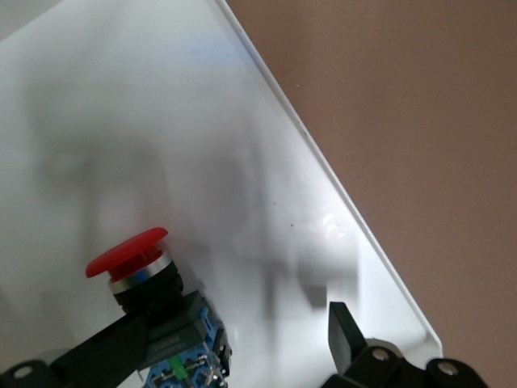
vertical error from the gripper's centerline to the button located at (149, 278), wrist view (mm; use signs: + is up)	+28
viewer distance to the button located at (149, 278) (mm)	133
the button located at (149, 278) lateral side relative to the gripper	left
